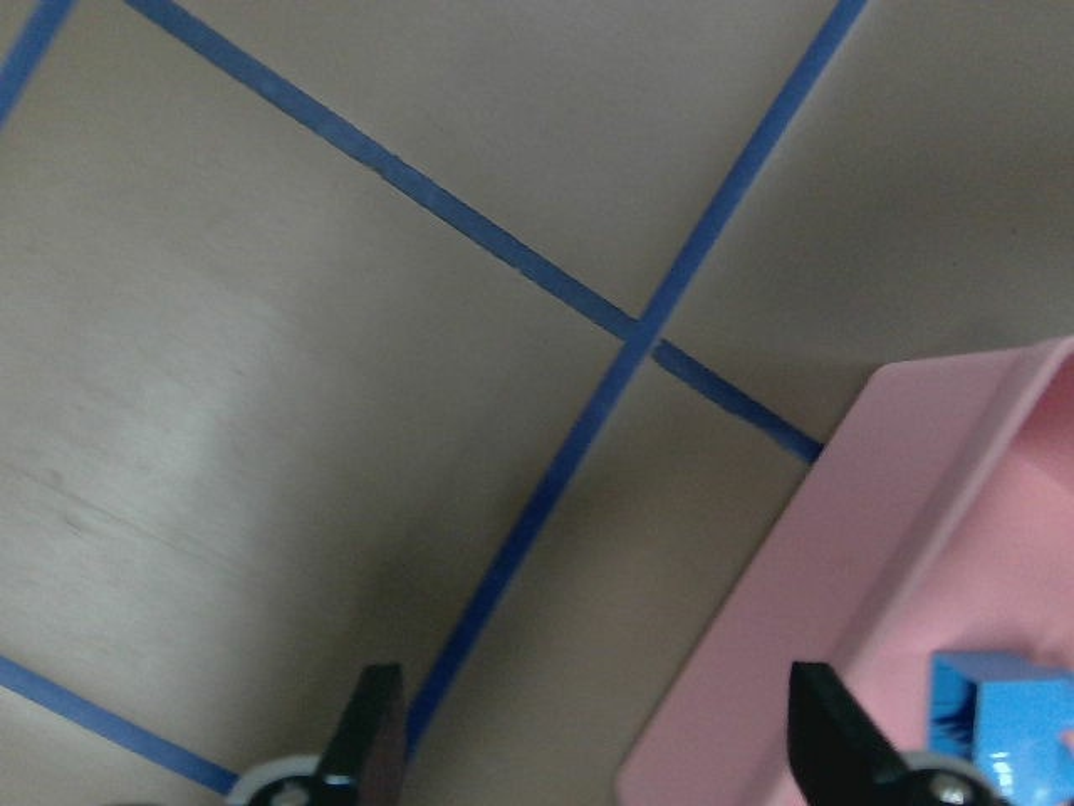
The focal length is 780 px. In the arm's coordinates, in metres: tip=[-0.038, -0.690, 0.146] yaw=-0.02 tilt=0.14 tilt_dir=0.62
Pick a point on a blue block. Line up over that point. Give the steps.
Blue block: pixel (1001, 714)
Where the gripper would land: (533, 540)
Gap right in the picture ≈ 0.170 m
Gap up in the picture ≈ -0.065 m
Picture right, in the arm's axes = (cos(yaw), sin(yaw)) = (cos(-0.02), sin(-0.02)) = (1.000, -0.020)
Picture up, in the arm's axes = (-sin(yaw), cos(yaw)) = (0.020, 1.000)
Move = gap right × picture right + gap up × picture up = 0.170 × (1.000, -0.020) + (-0.065) × (0.020, 1.000) = (0.169, -0.068) m
Goal = tip + move = (-0.038, -0.690) + (0.169, -0.068) = (0.131, -0.758) m
Length of the move = √(0.169² + (-0.068)²) = 0.182 m
Lined up to begin with (within 0.02 m)? 0.182 ≥ 0.02, so no
